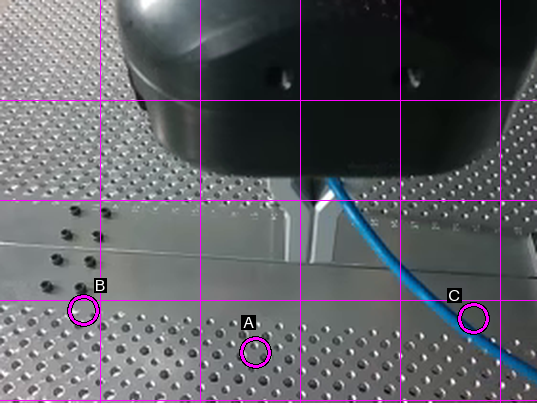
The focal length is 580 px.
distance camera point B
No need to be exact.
50 cm.
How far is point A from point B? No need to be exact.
15 cm.
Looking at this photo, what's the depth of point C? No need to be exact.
51 cm.
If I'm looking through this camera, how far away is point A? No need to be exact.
48 cm.
